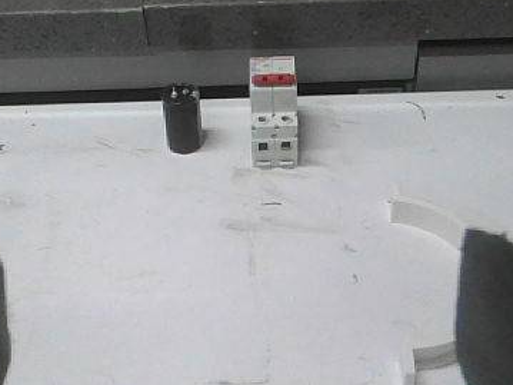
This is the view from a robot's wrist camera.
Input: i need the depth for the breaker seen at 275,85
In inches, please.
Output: 20.3
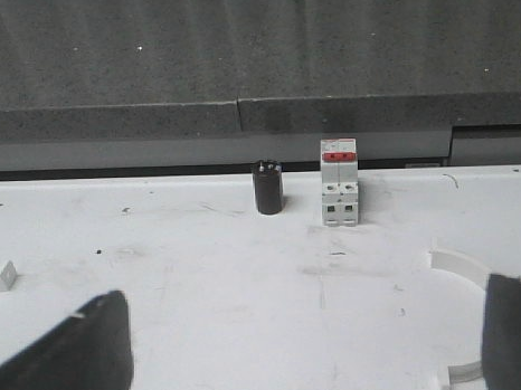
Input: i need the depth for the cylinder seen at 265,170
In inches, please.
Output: 21.4
